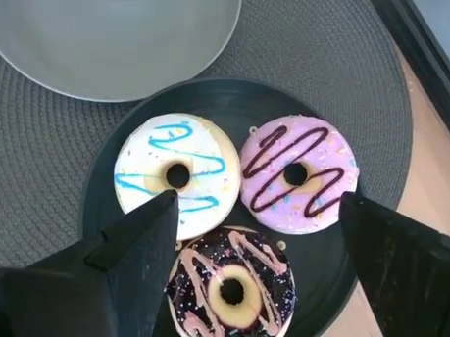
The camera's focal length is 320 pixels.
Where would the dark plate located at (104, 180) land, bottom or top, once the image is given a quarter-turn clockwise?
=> top
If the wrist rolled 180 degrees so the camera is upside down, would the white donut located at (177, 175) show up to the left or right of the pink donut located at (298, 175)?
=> right
